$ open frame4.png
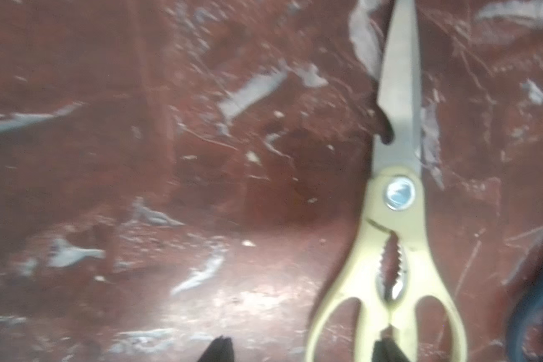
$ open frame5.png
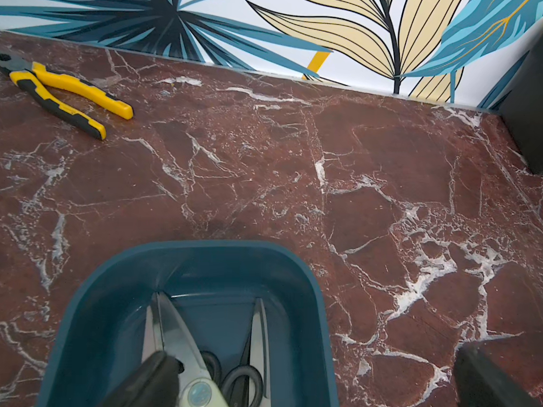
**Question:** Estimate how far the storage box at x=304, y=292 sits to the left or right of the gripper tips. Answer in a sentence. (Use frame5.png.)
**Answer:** It comes to 0.8 centimetres to the left.

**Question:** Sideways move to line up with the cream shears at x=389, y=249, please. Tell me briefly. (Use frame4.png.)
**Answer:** 4.5 centimetres to the right, roughly.

